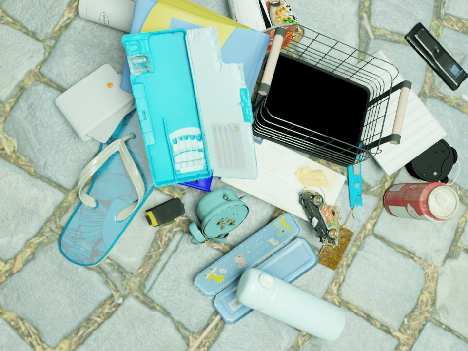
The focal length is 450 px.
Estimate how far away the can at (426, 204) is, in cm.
80.1
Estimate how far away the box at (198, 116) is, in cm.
66.4
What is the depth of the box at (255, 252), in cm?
80.5
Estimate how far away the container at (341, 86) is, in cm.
74.8
